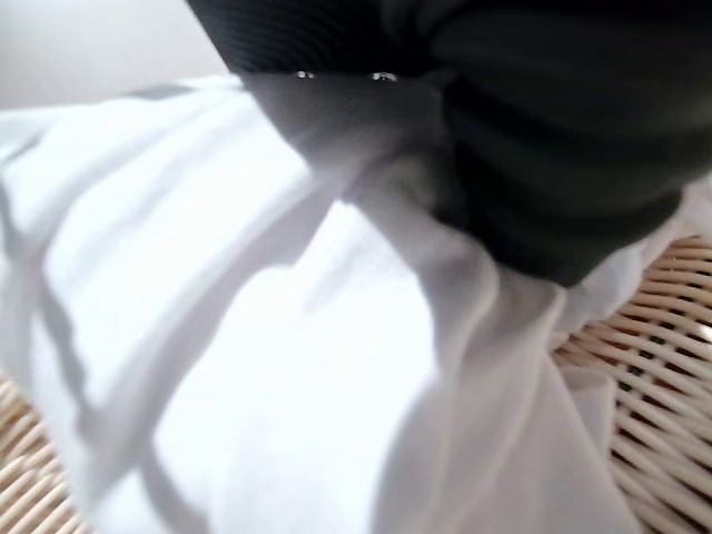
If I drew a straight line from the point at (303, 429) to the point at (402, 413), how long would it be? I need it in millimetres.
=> I get 23 millimetres.
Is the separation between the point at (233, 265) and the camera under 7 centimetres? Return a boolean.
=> False
